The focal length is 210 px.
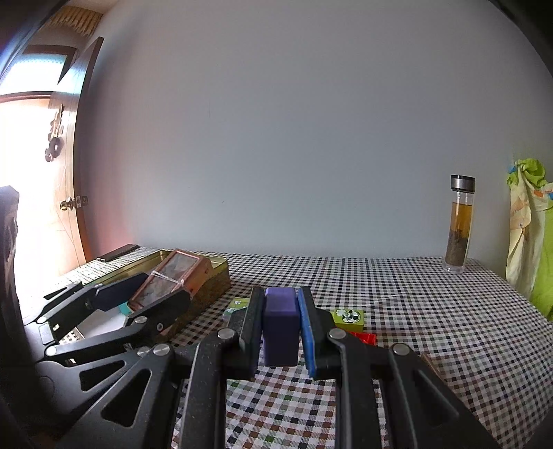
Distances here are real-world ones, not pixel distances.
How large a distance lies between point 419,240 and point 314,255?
0.902 ft

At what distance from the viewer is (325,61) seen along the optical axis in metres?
0.382

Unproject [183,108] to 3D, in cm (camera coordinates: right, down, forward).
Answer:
(-28.9, -39.2, 50.8)

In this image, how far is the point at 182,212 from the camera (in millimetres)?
595

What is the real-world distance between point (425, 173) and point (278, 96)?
1.327 ft

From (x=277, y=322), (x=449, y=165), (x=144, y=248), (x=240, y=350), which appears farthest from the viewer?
(x=144, y=248)

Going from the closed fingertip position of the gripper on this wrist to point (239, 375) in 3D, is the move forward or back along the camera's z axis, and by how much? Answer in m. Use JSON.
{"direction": "back", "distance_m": 0.066}

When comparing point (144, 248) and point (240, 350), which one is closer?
point (240, 350)

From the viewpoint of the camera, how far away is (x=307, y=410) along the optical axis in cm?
14.0

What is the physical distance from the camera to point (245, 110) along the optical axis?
0.470 m

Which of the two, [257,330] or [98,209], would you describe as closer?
[257,330]

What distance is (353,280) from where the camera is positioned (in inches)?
15.14

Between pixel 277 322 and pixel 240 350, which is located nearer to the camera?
pixel 240 350

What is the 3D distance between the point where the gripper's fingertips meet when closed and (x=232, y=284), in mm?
280

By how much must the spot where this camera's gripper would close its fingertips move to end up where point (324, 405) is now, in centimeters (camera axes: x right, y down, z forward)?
(4.0, 11.4, 1.4)

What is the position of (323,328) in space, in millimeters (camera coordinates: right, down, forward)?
(18, 38, 81)

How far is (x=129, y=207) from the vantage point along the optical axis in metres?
0.659

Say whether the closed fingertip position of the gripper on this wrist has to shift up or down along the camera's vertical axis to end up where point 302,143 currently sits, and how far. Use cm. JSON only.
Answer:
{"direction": "up", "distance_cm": 25.6}

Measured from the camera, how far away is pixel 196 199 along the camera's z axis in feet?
1.876

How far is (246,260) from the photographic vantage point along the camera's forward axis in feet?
1.672

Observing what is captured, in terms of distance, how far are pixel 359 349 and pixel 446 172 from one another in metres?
0.536

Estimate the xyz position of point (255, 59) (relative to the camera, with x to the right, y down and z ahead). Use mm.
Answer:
(-64, -478, 419)

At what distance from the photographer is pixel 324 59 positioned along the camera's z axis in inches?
15.02

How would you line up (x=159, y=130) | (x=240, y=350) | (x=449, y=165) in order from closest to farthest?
1. (x=240, y=350)
2. (x=449, y=165)
3. (x=159, y=130)

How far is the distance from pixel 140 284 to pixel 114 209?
2.663ft

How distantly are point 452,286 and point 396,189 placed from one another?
9.95 inches

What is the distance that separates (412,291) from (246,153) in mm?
479
